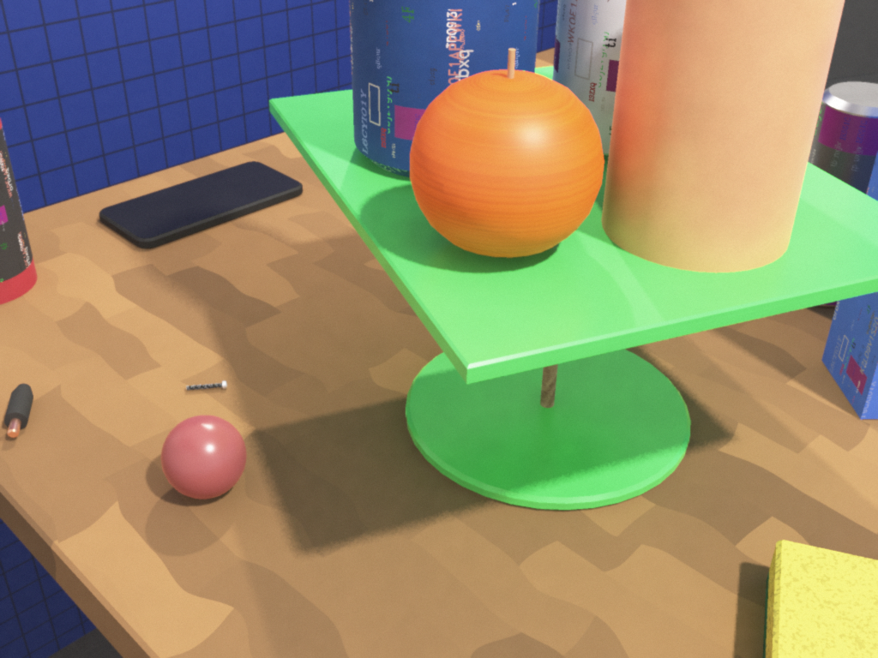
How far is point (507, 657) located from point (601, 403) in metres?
0.172

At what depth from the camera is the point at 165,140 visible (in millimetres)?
1033

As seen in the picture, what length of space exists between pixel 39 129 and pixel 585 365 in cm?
62.3

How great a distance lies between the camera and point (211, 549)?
45.0cm

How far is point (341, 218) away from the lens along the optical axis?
2.413 ft

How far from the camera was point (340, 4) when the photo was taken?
3.693 ft

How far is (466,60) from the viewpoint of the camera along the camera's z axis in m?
0.407

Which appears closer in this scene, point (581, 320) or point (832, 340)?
point (581, 320)

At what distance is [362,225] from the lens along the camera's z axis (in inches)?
15.95

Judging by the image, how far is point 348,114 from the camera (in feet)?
1.674

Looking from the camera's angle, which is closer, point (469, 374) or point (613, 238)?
point (469, 374)

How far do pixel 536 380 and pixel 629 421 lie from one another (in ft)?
0.191

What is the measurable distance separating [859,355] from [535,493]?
0.203m

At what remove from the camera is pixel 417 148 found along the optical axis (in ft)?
1.181

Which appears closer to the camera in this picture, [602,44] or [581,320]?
[581,320]

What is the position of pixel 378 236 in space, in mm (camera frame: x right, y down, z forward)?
(-24, -37, 395)

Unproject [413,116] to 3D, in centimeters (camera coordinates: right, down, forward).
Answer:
(-1.1, -9.0, 42.1)
